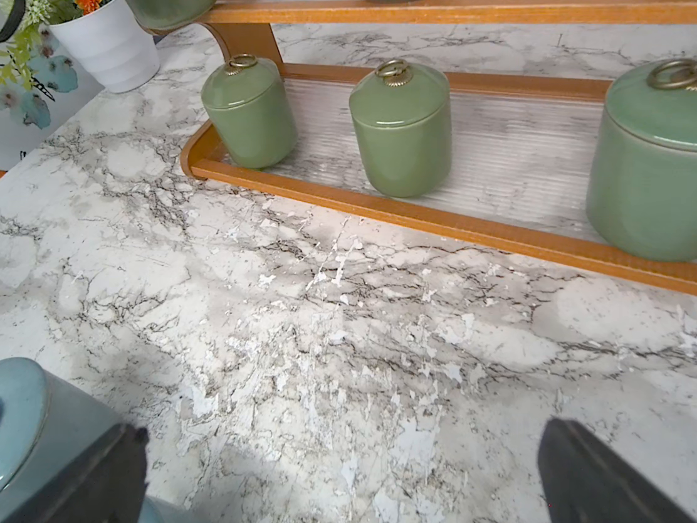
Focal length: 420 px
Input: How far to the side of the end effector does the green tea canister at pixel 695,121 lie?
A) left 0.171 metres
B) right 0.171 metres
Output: B)
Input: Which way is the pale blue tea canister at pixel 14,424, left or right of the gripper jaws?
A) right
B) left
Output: B)
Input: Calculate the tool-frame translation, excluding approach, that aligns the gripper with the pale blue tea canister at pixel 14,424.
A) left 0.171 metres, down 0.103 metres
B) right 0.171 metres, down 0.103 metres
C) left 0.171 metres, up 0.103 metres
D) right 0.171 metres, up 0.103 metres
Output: A)
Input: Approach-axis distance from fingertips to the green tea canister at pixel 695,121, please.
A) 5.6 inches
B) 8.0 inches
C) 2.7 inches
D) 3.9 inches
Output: A)
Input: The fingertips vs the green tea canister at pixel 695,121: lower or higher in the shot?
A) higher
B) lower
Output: B)
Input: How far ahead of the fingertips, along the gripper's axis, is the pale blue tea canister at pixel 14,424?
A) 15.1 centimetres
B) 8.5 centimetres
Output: B)
